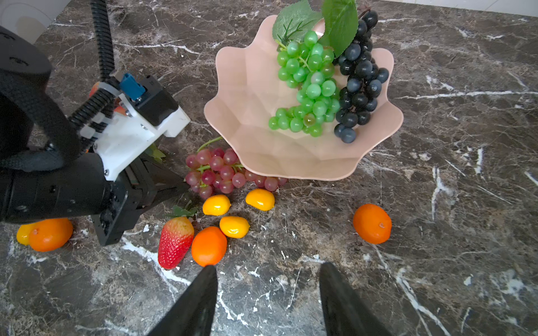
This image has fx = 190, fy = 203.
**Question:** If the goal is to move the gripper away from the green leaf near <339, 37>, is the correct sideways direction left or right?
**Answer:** left

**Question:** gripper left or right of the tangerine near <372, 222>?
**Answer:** left

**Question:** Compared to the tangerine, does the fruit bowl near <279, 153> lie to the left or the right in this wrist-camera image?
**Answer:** left

